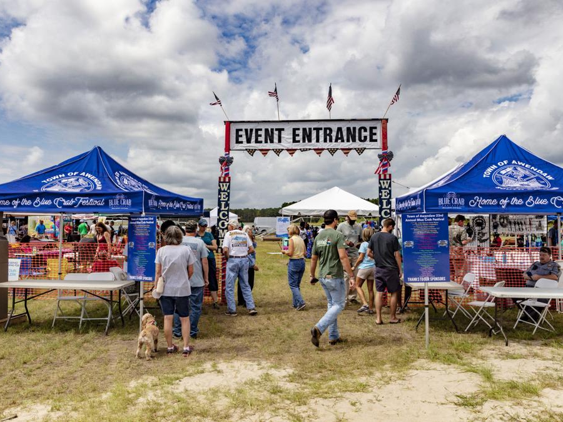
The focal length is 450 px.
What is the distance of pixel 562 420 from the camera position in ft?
11.0

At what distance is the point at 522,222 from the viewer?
11.5 m

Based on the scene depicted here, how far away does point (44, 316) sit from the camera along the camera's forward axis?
7449 mm

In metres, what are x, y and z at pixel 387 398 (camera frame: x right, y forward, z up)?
(0.93, 3.89, -1.65)

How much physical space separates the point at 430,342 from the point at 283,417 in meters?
2.92

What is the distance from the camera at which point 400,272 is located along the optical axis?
674 centimetres

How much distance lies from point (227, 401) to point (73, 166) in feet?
17.8

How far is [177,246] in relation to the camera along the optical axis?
5.17 metres

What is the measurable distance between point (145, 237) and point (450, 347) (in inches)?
165

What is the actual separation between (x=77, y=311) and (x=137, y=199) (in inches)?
112

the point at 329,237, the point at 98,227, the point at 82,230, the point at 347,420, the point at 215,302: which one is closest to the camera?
the point at 347,420

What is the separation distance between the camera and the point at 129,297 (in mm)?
6926

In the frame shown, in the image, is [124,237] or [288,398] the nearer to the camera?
[288,398]

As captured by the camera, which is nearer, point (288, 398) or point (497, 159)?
point (288, 398)

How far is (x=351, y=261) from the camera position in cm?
845

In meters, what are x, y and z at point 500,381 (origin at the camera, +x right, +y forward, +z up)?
(2.10, 4.22, -1.64)

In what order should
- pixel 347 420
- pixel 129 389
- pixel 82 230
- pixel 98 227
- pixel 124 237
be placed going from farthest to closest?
pixel 82 230
pixel 124 237
pixel 98 227
pixel 129 389
pixel 347 420

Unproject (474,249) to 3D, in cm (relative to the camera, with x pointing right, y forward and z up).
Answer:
(340, 774, -68)

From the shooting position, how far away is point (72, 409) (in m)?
3.71

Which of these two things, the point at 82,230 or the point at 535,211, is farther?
the point at 82,230

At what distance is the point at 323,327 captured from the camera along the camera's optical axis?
5391mm

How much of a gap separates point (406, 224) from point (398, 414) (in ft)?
8.58

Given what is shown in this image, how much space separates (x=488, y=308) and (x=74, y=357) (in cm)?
645
